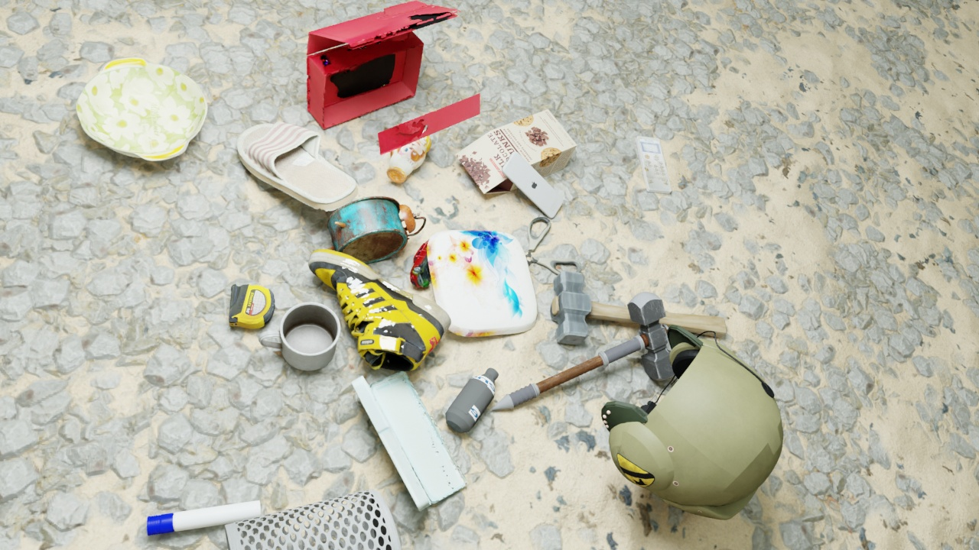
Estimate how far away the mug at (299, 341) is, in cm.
101.8
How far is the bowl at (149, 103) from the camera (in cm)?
114.0
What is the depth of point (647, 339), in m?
1.09
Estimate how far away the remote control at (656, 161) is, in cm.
141.9
